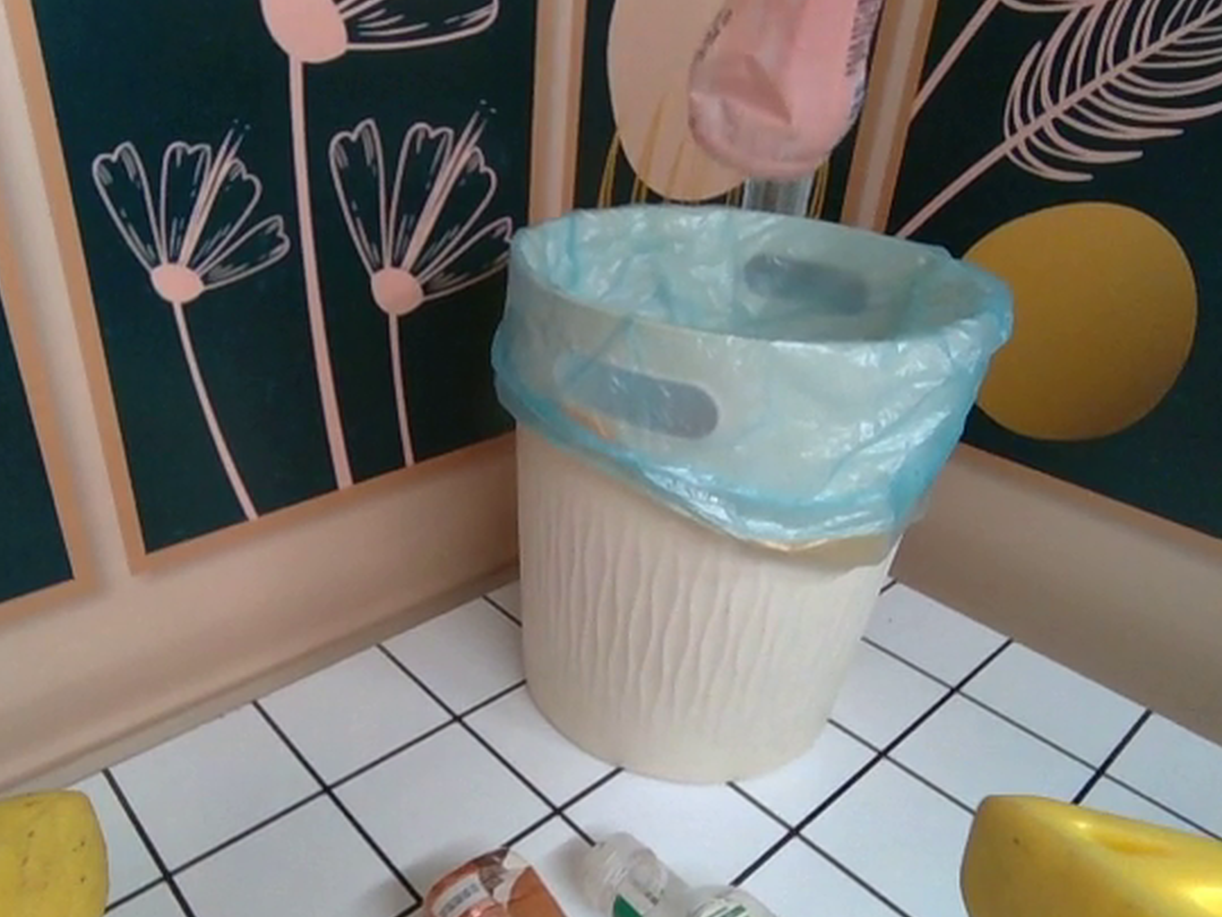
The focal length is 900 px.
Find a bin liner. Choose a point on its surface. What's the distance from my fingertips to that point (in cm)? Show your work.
Where the fingertips would meet: pixel (534, 838), depth ≈ 9.4 cm
Bin liner: pixel (775, 372), depth ≈ 37.6 cm
Ahead = object depth - fingertip depth = 37.6 - 9.4 = 28.2 cm
Right of the fingertips ≈ 10.6 cm
Down from the fingertips ≈ -9.3 cm
Distance = √(ahead² + right² + down²) = √(28.2² + 10.6² + (-9.3)²) = 31.5 cm
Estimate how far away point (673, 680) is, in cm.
49.0
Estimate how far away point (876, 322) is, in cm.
53.5
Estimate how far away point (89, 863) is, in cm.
9.3
